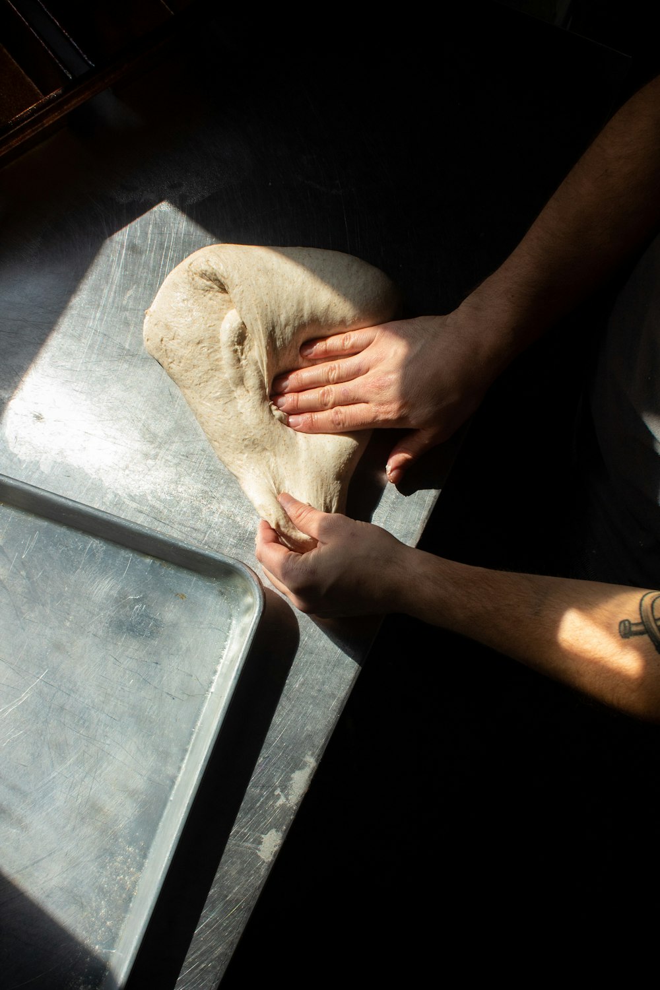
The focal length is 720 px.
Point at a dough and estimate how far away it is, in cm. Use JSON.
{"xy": [257, 344], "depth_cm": 60.1}
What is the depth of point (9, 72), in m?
0.65
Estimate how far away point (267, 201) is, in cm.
68.5
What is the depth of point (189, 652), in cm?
59.7
